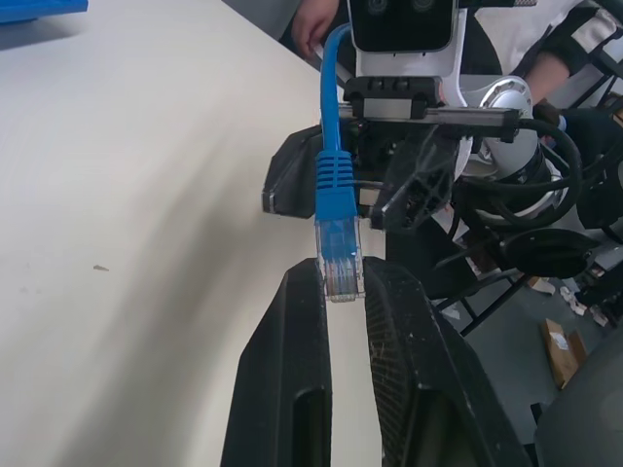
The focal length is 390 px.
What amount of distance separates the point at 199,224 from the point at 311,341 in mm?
187

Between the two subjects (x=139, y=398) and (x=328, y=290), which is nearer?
(x=328, y=290)

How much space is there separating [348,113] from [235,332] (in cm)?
12.2

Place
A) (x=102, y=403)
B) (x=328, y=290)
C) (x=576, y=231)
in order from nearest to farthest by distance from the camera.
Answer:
(x=328, y=290) < (x=102, y=403) < (x=576, y=231)

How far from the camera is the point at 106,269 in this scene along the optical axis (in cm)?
18.3

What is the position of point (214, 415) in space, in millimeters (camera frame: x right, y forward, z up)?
(-41, 164, -78)

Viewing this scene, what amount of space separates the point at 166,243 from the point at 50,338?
77 mm

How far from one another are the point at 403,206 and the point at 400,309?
0.055 metres

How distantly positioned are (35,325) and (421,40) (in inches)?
7.50

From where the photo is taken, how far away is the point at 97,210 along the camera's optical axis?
20.3 centimetres

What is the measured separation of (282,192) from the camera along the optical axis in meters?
0.126

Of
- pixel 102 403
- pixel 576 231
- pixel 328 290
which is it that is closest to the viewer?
pixel 328 290

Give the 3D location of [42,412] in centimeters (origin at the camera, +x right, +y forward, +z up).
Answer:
(-9.4, 13.2, -6.2)

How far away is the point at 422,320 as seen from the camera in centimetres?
6.9

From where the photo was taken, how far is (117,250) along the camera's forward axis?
193 mm

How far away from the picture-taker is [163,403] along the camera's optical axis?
156 mm

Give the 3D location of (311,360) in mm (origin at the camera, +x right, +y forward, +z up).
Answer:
(0, 63, -21)

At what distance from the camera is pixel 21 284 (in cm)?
15.7

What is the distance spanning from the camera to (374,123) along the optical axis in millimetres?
158

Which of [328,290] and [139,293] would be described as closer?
[328,290]

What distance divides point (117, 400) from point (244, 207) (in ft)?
0.502

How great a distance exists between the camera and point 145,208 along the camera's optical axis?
22.2 centimetres
